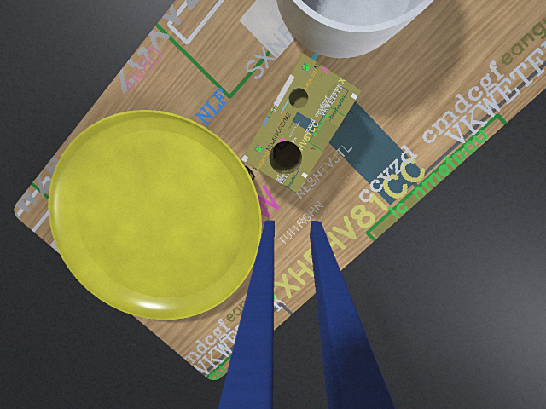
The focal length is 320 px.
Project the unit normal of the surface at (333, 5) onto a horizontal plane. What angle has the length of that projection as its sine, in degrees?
0
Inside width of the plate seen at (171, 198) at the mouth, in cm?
18
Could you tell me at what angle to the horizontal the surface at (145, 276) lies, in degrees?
0
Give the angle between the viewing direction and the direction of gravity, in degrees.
13
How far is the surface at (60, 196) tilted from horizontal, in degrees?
39
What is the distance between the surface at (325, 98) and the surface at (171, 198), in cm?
15
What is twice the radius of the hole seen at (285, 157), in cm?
2
